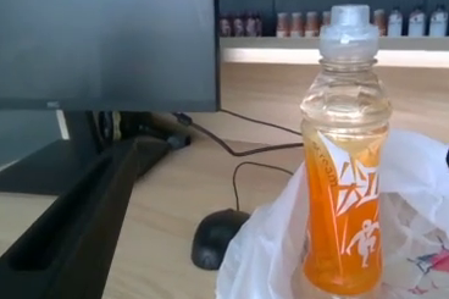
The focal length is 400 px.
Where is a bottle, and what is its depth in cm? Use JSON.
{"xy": [345, 105], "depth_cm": 26.2}
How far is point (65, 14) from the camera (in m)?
0.543
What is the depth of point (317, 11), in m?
1.873
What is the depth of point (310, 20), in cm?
179.4
